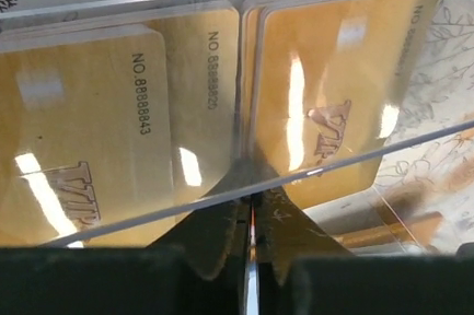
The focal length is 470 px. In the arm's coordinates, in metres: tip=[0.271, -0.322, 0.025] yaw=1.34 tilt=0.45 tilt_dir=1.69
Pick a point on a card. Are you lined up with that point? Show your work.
Card: pixel (342, 45)
Where the gripper would land: (236, 143)
Error right in the picture ≈ 0.028 m
Error up in the picture ≈ 0.039 m
Picture right, in the arm's axes = (cos(yaw), sin(yaw)) = (cos(1.34), sin(1.34)) = (0.229, 0.973)
Picture up, in the arm's axes = (-sin(yaw), cos(yaw)) = (-0.973, 0.229)
Move = error right × picture right + error up × picture up = 0.028 × (0.229, 0.973) + 0.039 × (-0.973, 0.229) = (-0.032, 0.036) m
Target = tip + move = (0.271, -0.322) + (-0.032, 0.036) = (0.239, -0.286) m
Length of the move = √((-0.032)² + 0.036²) = 0.048 m
Lined up (within 0.02 m)? 0.048 ≥ 0.02, so no
